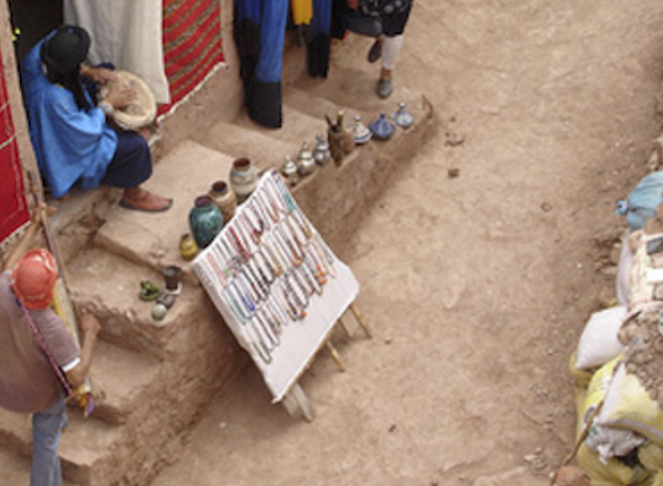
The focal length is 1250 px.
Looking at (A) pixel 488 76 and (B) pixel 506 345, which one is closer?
(B) pixel 506 345

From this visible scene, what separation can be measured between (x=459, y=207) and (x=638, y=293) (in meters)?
1.94

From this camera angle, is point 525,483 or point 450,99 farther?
point 450,99

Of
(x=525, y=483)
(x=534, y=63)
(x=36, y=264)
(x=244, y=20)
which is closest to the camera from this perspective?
(x=36, y=264)

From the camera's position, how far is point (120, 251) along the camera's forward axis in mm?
6863

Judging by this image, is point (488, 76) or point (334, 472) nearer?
point (334, 472)

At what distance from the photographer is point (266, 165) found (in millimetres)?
7591

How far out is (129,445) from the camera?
6.54 metres

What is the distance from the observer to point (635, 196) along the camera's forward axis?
287 inches

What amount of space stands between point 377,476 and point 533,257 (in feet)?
6.14

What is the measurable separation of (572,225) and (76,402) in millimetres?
3353

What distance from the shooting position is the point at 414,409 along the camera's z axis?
700cm

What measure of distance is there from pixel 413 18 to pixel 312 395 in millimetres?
3558

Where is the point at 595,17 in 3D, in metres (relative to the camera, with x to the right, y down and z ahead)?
(2.01, -1.72, 9.60)

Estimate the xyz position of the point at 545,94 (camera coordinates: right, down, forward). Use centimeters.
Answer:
(152, -106, 897)

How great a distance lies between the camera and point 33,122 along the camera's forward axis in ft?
21.1

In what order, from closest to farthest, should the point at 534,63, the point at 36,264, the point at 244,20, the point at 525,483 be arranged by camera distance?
the point at 36,264
the point at 525,483
the point at 244,20
the point at 534,63

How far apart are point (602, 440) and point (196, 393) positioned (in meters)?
2.27

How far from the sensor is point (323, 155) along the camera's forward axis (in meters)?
7.69

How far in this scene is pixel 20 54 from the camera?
25.3 ft

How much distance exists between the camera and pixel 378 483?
6.68m

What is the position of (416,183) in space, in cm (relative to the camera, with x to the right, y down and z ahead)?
(57, -40, 839)

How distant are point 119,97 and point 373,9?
2.33m
